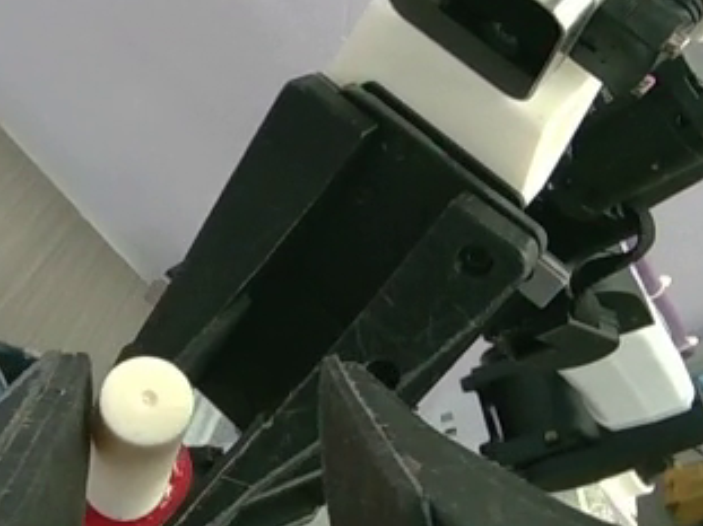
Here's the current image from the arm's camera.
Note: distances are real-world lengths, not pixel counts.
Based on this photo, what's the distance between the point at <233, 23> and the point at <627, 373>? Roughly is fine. 466 mm
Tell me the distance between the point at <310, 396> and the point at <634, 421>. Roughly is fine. 376 mm
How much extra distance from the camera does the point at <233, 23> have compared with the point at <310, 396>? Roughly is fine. 574 mm
